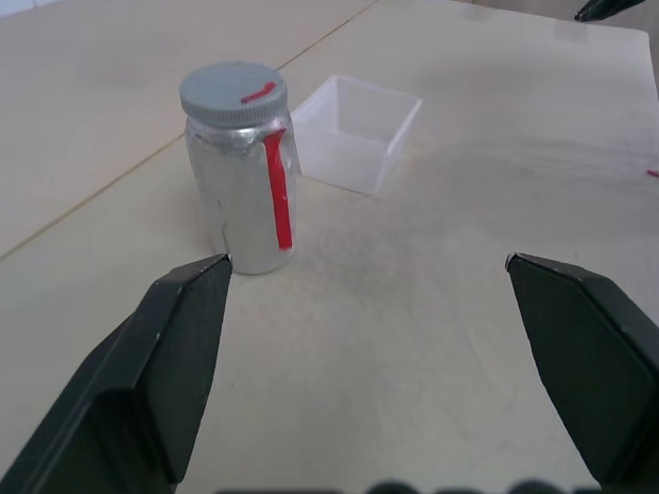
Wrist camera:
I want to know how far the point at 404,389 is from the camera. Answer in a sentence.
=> The depth is 0.200 m.
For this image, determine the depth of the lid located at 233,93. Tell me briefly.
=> 0.187 m or so.
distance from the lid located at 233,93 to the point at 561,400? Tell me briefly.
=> About 0.170 m.
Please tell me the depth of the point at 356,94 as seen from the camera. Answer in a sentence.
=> Its depth is about 0.352 m.
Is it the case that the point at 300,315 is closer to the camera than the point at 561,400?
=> No
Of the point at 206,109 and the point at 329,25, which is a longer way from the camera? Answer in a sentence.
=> I'd go with the point at 329,25.
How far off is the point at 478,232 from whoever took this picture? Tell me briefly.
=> About 0.282 m.
